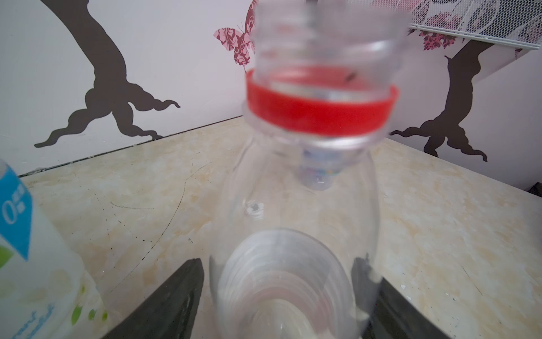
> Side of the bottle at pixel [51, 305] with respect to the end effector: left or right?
Left!
